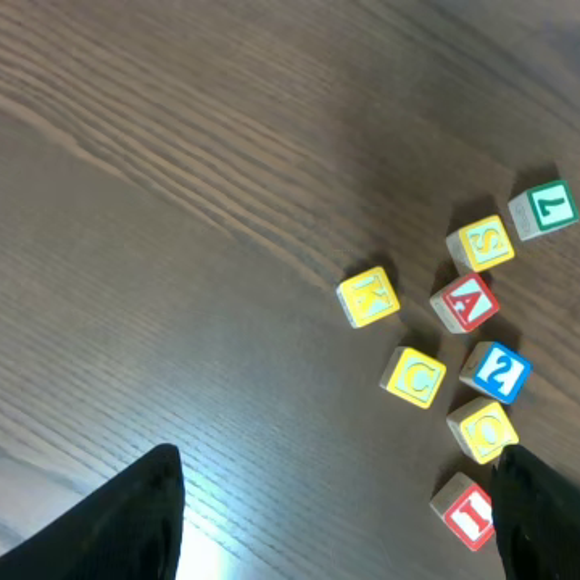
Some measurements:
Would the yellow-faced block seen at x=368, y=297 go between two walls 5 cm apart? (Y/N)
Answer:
Y.
